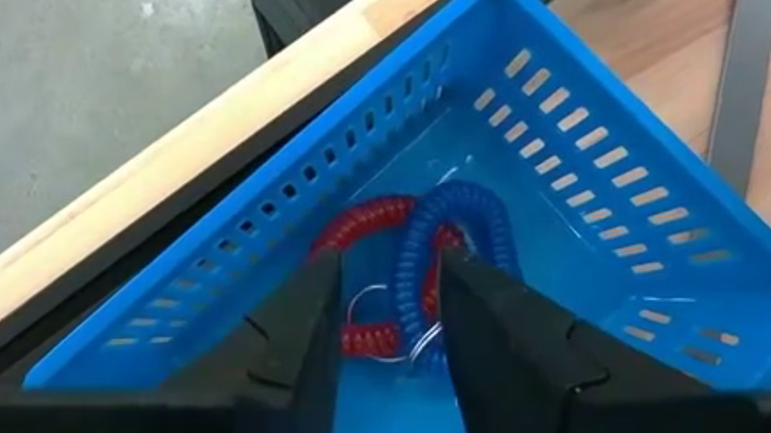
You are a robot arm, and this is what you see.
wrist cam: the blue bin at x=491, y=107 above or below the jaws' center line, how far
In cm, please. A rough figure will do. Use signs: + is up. 1
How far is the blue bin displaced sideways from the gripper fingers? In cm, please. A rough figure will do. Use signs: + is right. 4
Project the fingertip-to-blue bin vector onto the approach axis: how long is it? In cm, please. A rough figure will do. 8
